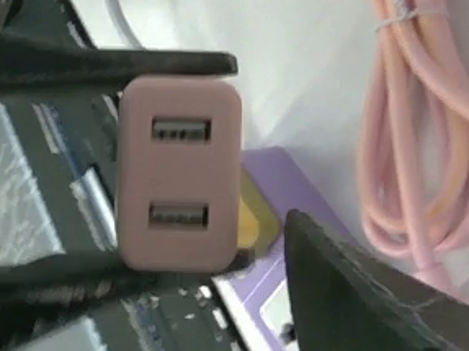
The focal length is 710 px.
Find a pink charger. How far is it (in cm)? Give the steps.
Pixel: (180, 110)
Endpoints: (176, 271), (181, 77)
Size in pixels = √((181 - 176)² + (271 - 77)²) = 194 px
True size ≈ 4.0 cm
Depth = focal length × true size / size in pixels = 710 × 4.0 / 194 = 14.6 cm
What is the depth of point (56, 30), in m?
0.504
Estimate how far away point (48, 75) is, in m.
0.157
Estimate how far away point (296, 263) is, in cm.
14.1
